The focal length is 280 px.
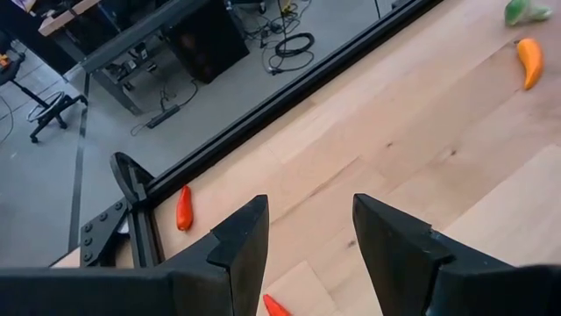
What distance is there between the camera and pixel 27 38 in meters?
2.633

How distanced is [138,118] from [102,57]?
50.8 cm

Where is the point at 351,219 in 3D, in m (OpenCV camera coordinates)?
(0.055, 0.047, 0.228)

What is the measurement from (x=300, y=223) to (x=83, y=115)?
3354 mm

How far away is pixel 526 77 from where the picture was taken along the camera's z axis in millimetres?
238

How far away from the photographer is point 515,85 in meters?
0.245

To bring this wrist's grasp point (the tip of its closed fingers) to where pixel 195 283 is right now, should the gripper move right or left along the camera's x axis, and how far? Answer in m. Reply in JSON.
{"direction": "left", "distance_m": 0.024}

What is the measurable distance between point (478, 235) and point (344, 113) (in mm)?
166

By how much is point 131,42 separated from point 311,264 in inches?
95.90

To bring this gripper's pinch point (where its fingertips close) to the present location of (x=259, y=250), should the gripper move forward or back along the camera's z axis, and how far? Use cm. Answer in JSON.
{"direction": "back", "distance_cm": 1.9}

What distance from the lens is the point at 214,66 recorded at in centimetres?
223.0

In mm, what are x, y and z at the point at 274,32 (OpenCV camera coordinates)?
(-66, -1047, 2320)

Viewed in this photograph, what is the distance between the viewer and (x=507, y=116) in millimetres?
230

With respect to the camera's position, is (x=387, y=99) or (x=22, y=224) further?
(x=22, y=224)

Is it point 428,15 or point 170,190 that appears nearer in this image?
point 170,190

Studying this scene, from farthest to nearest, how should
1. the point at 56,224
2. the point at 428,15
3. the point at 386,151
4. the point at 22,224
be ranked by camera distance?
the point at 22,224 > the point at 56,224 > the point at 428,15 > the point at 386,151

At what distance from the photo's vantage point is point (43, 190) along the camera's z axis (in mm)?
2201

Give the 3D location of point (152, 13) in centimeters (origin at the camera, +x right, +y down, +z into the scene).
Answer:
(-94.8, -106.7, 204.3)

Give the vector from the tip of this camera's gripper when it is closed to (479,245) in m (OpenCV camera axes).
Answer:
(0.118, 0.036, 0.073)

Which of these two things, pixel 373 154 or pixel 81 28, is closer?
pixel 373 154

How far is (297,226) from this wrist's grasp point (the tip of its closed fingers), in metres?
0.137

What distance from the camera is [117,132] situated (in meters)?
2.323

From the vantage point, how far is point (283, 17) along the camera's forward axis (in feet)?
7.977

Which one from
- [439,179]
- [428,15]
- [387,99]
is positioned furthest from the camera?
[428,15]

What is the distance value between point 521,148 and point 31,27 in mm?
3668

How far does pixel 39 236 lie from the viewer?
6.045 ft

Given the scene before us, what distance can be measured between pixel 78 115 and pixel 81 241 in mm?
3275
